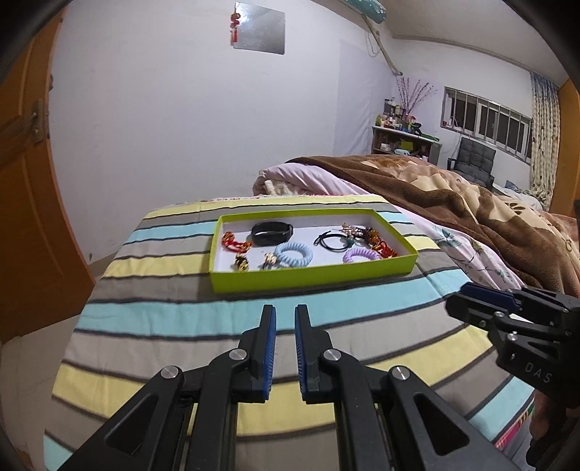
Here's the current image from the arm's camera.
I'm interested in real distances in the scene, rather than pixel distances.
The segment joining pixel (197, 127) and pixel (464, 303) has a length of 1.370 metres.
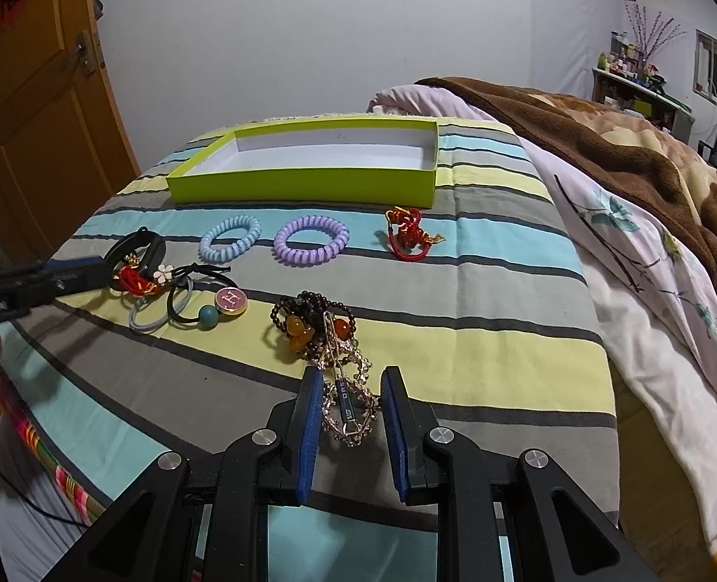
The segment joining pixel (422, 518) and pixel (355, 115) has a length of 0.524 metres.
